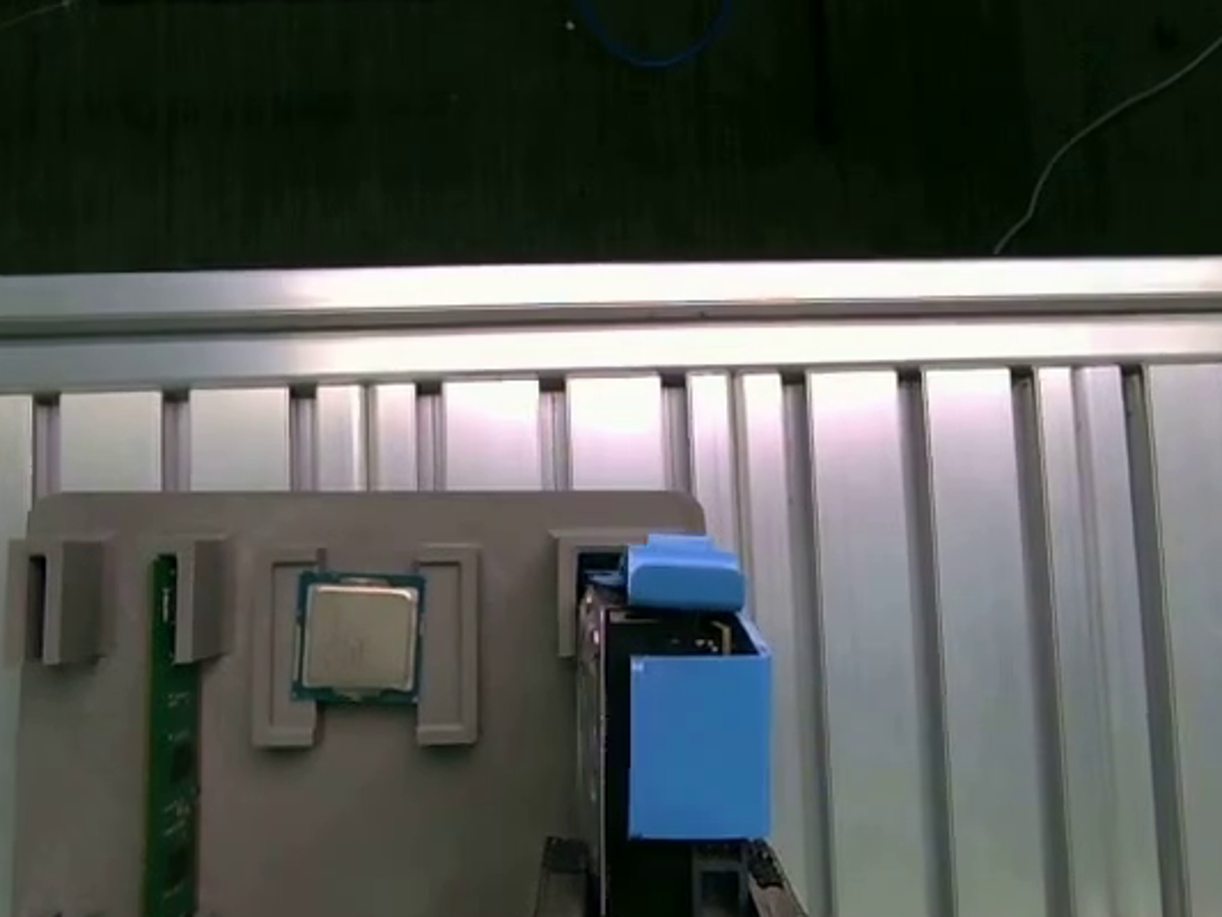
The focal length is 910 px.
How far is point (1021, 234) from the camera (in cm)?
117.8
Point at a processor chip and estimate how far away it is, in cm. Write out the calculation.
Location: (361, 622)
Opposite edges: (355, 699), (361, 576)
Apparent span = sqrt((361 - 355)^2 + (699 - 576)^2) = 123 px
Physical span: about 3.6 cm
Distance = focal length * physical span / apparent span = 910 * 3.6 / 123 = 26.6 cm
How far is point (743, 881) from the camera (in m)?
0.124
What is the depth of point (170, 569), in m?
0.254
